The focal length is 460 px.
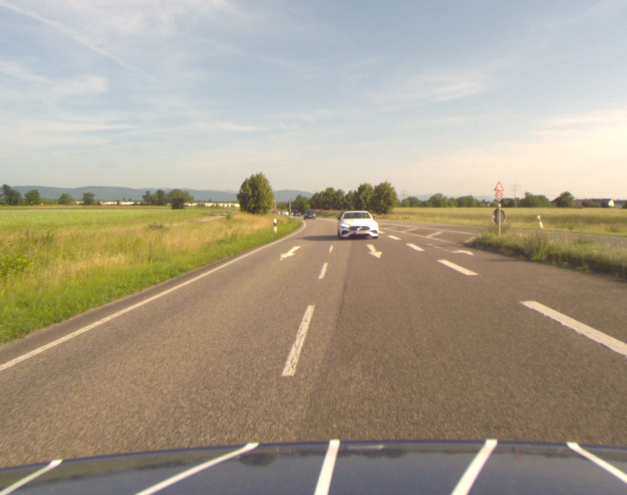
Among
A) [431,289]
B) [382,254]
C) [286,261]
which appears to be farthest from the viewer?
[382,254]

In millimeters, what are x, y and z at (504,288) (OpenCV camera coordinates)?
(3756, 774, 8937)

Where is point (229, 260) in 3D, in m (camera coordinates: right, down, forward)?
(-2.76, 0.39, 15.78)

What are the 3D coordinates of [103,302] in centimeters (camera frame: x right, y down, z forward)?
(-376, 96, 868)

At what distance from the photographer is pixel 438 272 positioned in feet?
37.3

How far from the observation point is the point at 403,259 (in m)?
14.4

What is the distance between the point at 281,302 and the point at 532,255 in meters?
7.37

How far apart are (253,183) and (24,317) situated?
65553mm

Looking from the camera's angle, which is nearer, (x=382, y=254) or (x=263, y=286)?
(x=263, y=286)

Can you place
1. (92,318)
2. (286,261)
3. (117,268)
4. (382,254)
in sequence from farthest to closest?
1. (382,254)
2. (286,261)
3. (117,268)
4. (92,318)

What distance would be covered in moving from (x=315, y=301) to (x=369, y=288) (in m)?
1.62

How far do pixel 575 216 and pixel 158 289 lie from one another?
4429 cm

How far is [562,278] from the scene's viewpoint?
984 centimetres

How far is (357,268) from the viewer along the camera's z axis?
12.2 m

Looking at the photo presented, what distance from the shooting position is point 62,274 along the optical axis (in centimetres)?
1182

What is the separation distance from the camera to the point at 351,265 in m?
13.2

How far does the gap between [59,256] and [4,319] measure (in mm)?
8971

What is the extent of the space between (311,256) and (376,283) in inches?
246

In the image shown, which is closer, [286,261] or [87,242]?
[286,261]

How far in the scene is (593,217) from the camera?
137ft

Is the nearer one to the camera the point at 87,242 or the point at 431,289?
the point at 431,289

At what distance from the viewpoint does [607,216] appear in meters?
40.8

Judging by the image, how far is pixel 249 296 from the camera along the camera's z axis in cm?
921
